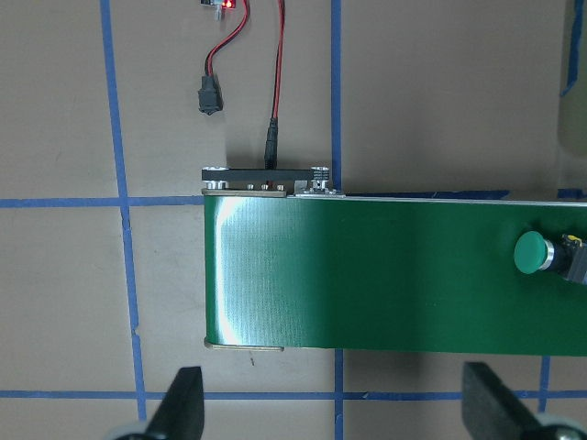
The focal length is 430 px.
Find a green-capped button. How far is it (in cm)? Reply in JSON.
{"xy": [530, 251], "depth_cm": 38.4}
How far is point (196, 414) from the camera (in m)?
0.138
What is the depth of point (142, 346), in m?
0.510
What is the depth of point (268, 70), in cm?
45.0
